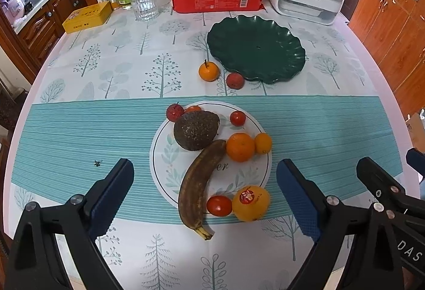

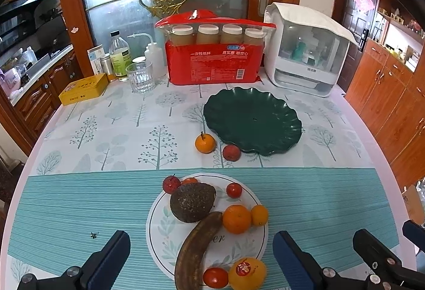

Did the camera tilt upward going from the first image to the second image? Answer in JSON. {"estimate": "yes"}
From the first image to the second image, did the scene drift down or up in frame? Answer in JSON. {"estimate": "down"}
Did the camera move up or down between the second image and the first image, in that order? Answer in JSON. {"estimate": "down"}
